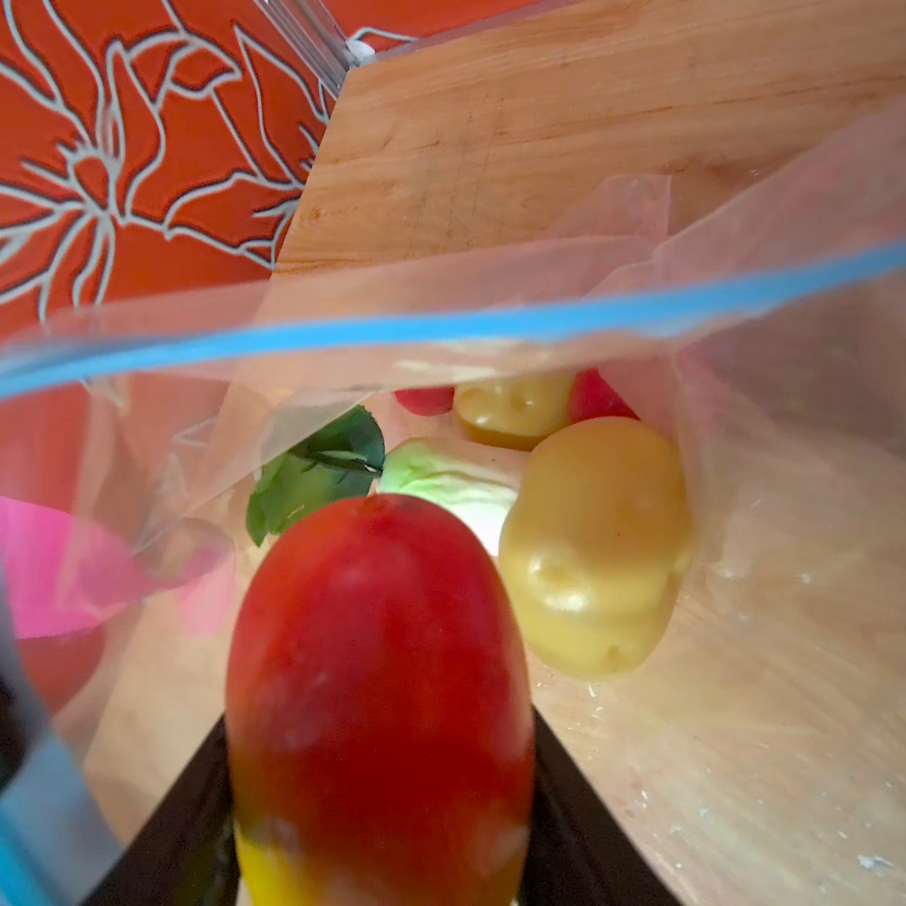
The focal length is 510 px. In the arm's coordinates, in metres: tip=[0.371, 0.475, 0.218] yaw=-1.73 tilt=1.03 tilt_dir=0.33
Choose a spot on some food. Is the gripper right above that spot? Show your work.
Food: pixel (379, 712)
Going straight down, the gripper lands at: (636, 683)
Gap right in the image: about 0.019 m (as if seen from straight overhead; perspective puts the point's pixel left of the landing spot)
Gap up in the image: about 0.005 m (as if seen from straight overhead; perspective puts the point's pixel below the landing spot)
Image right, in the arm's axes = (cos(yaw), sin(yaw)) = (cos(-1.73), sin(-1.73)) = (-0.159, -0.987)
Image up, in the arm's axes = (-sin(yaw), cos(yaw)) = (0.987, -0.159)
Move = gap right * image right + gap up * image up = 0.019 * (-0.159, -0.987) + 0.005 * (0.987, -0.159) = (0.002, -0.020) m
Target = tip + move = (0.371, 0.475) + (0.002, -0.020) = (0.373, 0.455) m
Length of the move = sqrt(0.002^2 + (-0.020)^2) = 0.02010 m
Lined up (within 0.02 m)? 0.02010 >= 0.02, so no
